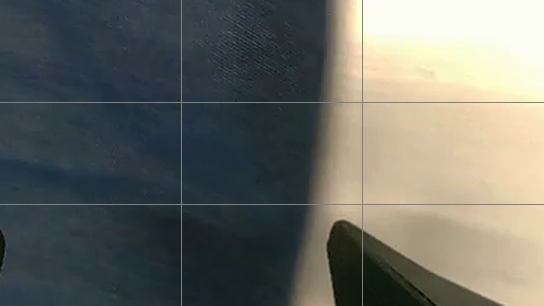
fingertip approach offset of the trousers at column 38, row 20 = 10.3 centimeters
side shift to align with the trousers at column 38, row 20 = left: 5.2 centimeters
